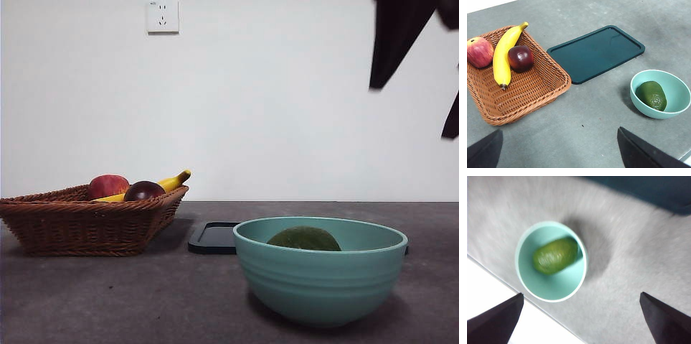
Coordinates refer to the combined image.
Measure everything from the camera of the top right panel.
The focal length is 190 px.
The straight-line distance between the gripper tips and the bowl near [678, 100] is 0.389 m.
